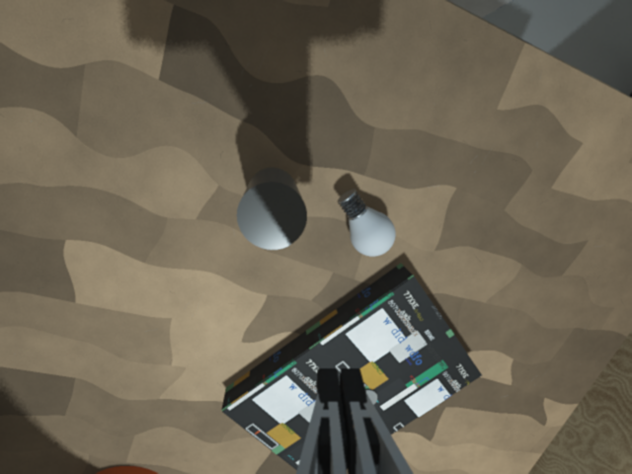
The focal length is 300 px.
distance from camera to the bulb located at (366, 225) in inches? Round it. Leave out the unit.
9
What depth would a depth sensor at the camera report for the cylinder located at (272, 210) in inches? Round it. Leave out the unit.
6
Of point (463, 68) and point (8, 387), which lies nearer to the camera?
point (463, 68)
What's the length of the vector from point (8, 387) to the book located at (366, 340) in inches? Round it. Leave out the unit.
12
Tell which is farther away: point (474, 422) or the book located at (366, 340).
point (474, 422)
